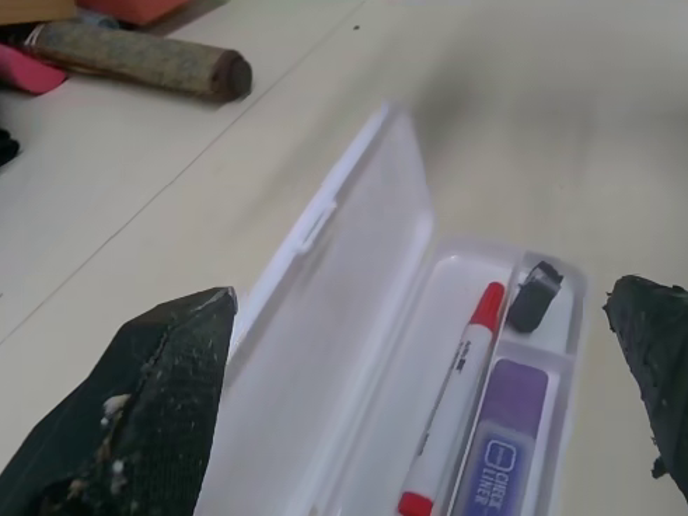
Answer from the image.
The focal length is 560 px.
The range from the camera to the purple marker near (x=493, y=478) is 22 centimeters.
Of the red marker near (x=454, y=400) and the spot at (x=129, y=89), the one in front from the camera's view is the red marker near (x=454, y=400).
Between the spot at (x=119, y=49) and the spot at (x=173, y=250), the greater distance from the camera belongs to the spot at (x=119, y=49).
